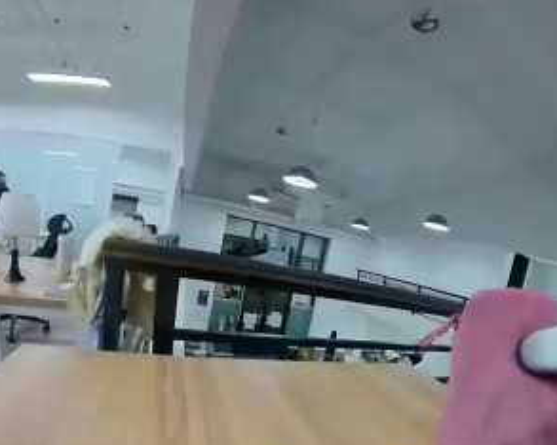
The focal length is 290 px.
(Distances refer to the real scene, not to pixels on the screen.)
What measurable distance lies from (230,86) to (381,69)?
2135mm

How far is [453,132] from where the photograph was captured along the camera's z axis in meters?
3.77

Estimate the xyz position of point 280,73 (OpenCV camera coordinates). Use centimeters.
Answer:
(-1.3, -197.7, 385.0)

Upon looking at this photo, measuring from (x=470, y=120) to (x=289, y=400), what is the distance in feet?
13.76

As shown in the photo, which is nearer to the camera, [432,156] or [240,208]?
[432,156]

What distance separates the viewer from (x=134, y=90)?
4.63 m

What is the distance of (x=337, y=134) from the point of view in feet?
16.01

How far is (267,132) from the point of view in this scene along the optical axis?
542.5 centimetres

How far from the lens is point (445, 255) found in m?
5.98

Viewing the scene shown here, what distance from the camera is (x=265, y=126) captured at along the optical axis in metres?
5.27

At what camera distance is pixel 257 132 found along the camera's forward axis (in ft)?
18.13

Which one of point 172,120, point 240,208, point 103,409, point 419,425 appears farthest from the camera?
point 240,208

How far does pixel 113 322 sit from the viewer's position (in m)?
0.72

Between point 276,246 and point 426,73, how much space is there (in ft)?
16.47

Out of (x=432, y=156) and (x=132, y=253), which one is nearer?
(x=132, y=253)

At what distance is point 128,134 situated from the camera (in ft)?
16.61

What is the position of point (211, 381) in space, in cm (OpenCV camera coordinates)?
(-15.7, 33.5, 55.7)

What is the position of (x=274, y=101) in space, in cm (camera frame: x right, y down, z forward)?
(-8.3, -183.4, 448.1)

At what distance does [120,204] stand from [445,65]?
5.34 metres

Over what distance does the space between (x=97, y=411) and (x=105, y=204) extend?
5.21 metres

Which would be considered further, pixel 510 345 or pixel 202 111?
pixel 202 111

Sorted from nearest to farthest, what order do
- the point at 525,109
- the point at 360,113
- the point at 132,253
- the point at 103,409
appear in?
1. the point at 103,409
2. the point at 132,253
3. the point at 525,109
4. the point at 360,113

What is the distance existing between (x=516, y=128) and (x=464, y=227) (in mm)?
2835
